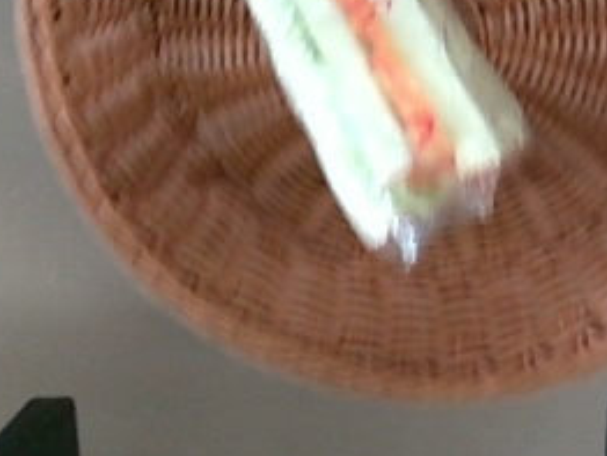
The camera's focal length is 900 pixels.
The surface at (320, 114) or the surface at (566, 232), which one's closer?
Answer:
The surface at (320, 114) is closest.
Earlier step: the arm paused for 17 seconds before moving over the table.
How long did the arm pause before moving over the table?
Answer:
17 seconds.
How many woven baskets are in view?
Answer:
One.
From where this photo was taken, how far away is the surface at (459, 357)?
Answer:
I'd estimate 37.2 cm.
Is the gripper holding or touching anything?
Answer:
No, it doesn't appear to be holding or touching anything.
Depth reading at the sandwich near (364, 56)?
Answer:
26.5 cm or so.
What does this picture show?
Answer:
A plastic-wrapped sandwich lies in a round brown woven basket on a grey surface.
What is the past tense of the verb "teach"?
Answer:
Taught.
